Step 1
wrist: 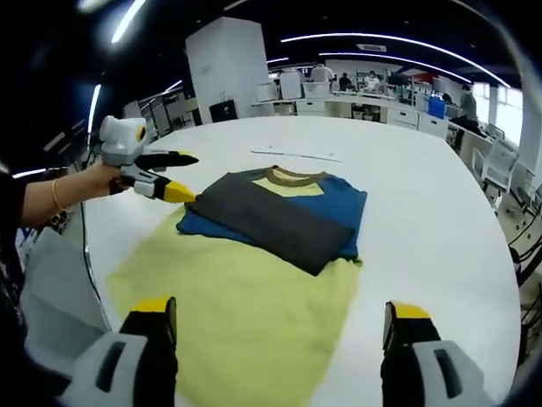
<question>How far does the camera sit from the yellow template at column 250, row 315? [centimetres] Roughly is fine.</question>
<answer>17 centimetres</answer>
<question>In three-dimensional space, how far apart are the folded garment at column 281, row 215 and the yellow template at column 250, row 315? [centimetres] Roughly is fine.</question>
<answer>16 centimetres</answer>
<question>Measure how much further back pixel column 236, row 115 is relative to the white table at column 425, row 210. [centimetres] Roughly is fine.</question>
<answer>239 centimetres</answer>
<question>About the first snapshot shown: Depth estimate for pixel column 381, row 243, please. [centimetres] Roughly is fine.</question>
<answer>22 centimetres</answer>
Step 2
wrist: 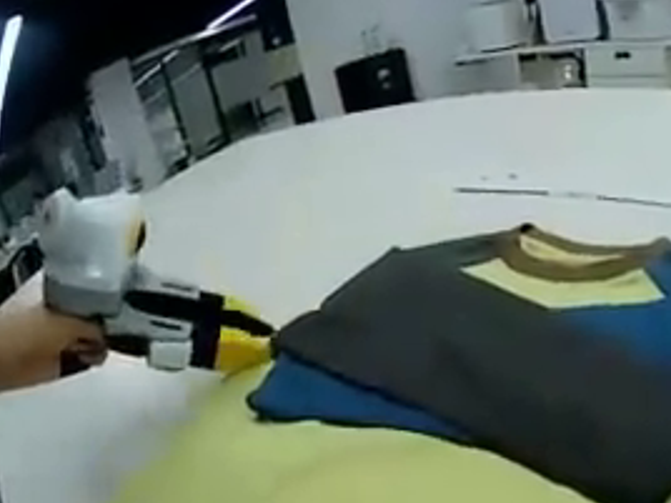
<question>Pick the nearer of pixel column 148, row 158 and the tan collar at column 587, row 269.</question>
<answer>The tan collar at column 587, row 269</answer>
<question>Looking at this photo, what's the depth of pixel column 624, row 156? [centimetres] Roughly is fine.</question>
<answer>56 centimetres</answer>
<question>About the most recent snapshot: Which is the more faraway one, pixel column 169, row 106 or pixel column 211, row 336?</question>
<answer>Pixel column 169, row 106</answer>
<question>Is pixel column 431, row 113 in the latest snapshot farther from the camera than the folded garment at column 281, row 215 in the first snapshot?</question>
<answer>Yes</answer>
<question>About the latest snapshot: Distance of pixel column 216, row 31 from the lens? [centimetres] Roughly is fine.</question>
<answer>595 centimetres</answer>
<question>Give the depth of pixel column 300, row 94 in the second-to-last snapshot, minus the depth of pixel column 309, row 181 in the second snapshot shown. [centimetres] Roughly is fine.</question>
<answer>122 centimetres</answer>
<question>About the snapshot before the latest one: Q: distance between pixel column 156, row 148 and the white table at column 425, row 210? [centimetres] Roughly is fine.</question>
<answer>157 centimetres</answer>
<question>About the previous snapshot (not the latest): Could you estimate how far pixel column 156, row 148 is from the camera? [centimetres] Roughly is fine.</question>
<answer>119 centimetres</answer>
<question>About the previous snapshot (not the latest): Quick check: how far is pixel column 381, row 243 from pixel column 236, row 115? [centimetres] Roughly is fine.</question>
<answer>291 centimetres</answer>
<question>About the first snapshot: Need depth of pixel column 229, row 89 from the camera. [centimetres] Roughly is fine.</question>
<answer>249 centimetres</answer>
